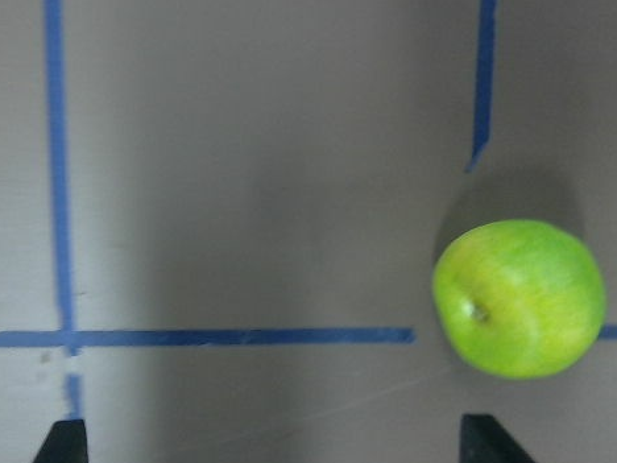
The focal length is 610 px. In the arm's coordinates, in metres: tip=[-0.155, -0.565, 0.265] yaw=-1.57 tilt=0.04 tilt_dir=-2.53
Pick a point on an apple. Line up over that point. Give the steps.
Apple: at (518, 290)
Spot straight below the gripper: (234, 254)
Error right in the picture ≈ 0.142 m
Error up in the picture ≈ -0.006 m
Picture right, in the arm's axes = (cos(yaw), sin(yaw)) = (cos(-1.57), sin(-1.57)) = (0.001, -1.000)
Picture up, in the arm's axes = (-sin(yaw), cos(yaw)) = (1.000, 0.001)
Move = error right × picture right + error up × picture up = 0.142 × (0.001, -1.000) + (-0.006) × (1.000, 0.001) = (-0.006, -0.142) m
Target = tip + move = (-0.155, -0.565) + (-0.006, -0.142) = (-0.161, -0.707) m
Distance to move = √((-0.006)² + (-0.142)²) = 0.142 m
Lined up already (within 0.02 m)? 0.142 ≥ 0.02, so no
